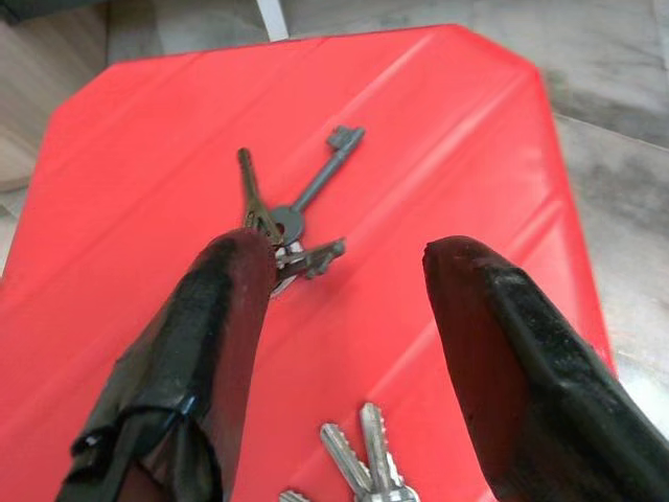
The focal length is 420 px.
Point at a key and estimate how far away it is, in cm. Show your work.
Pixel: (345, 138)
Edge pixels: (282, 229), (359, 128)
Size in pixels = sqrt((359 - 282)^2 + (229 - 128)^2) = 127 px
Real size ≈ 6.0 cm
Distance from the camera = focal length * real size / size in pixels = 420 * 6.0 / 127 = 19.8 cm
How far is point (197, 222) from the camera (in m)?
0.191
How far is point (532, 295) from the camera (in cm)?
6.5
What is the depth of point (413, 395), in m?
0.144
